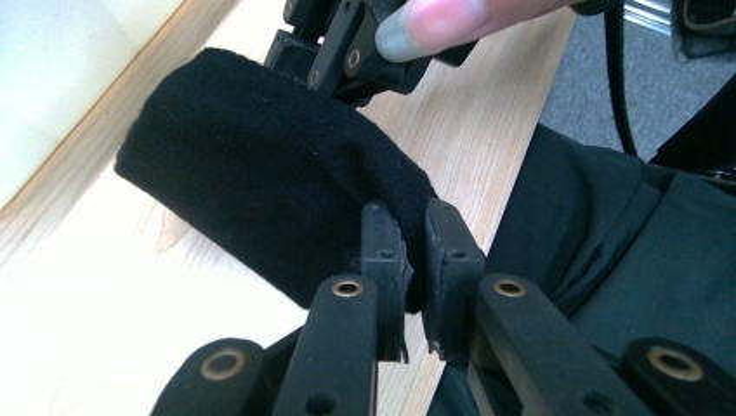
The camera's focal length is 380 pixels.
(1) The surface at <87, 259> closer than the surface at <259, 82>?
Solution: no
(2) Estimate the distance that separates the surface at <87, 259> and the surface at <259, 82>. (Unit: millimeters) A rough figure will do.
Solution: about 126 mm
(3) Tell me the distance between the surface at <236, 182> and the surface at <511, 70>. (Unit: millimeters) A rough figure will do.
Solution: about 157 mm
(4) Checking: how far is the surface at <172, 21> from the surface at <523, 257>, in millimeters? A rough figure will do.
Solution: about 241 mm
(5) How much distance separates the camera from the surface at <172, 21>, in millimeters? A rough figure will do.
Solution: about 198 mm
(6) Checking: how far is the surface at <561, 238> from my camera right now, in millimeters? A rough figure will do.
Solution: about 237 mm
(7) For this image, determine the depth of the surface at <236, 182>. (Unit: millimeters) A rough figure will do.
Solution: about 115 mm
